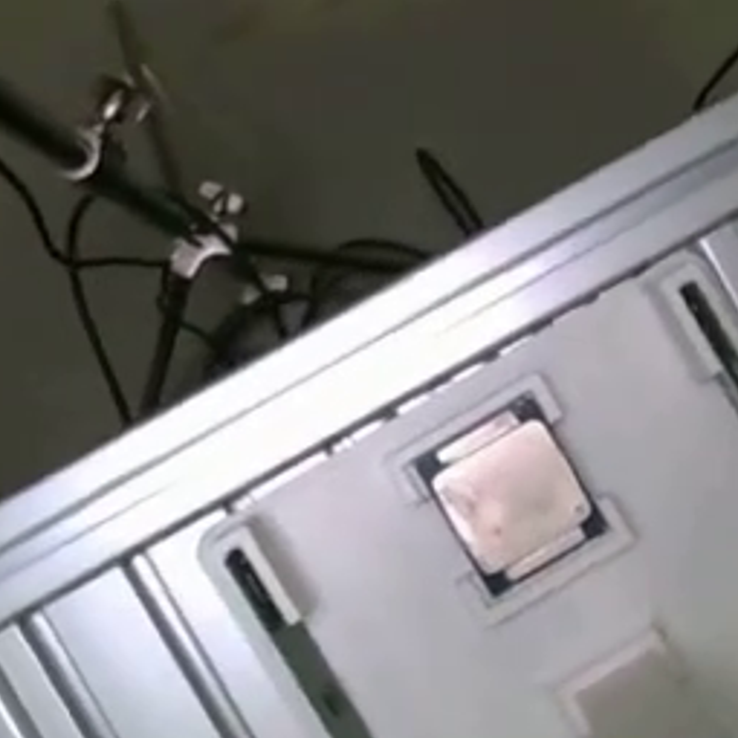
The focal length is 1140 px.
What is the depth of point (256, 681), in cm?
38.7
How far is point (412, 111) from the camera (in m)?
1.24
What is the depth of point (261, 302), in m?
1.10
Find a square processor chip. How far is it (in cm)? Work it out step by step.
Pixel: (502, 481)
Edges: (472, 428), (552, 563)
Apparent span = sqrt((552 - 472)^2 + (563 - 428)^2) = 157 px
Real span ≈ 5.1 cm
Distance = focal length * real span / apparent span = 1140 * 5.1 / 157 = 37.0 cm
